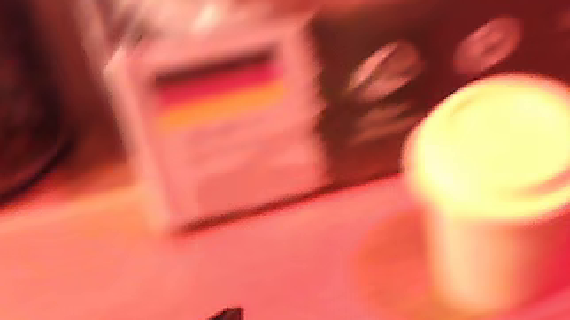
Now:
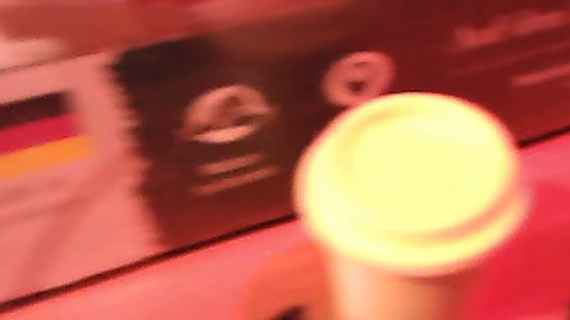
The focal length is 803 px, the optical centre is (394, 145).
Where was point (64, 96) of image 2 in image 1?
[272, 51]
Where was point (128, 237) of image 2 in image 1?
[303, 172]
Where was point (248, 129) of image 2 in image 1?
[404, 81]
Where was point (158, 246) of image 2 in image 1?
[324, 181]
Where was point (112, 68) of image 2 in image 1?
[308, 29]
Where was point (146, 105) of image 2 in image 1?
[329, 60]
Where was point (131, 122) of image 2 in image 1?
[318, 75]
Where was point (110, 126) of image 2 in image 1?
[302, 77]
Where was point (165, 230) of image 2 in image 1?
[331, 167]
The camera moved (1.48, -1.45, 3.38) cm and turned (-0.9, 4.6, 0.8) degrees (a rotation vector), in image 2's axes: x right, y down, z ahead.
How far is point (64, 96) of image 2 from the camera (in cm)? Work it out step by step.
Match in image 1: (272, 51)
Lens distortion: small
With the camera's turn undone = (272, 51) rotated by (0.9, -4.6, -0.8) degrees = (203, 39)
Parallax in x = 203 - 64 = 139 px
Pixels from centre = 203 - 394 = -191 px
Depth = (focal length · move right - pixels from centre · move ahead) / parallax = (803 · 1.48 - (-191) · 3.38) / 139 = (1188.44 - (-645.58)) / 139 = 1834.02 / 139 = 13.2 cm
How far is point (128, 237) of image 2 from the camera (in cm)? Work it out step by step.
Match in image 1: (303, 172)
Lens distortion: small
With the camera's turn undone = (303, 172) rotated by (0.9, -4.6, -0.8) degrees = (237, 161)
Parallax in x = 237 - 128 = 109 px
Pixels from centre = 237 - 394 = -157 px
Depth = (focal length · move right - pixels from centre · move ahead) / parallax = (803 · 1.48 - (-157) · 3.38) / 109 = (1188.44 - (-530.66)) / 109 = 1719.1 / 109 = 15.8 cm
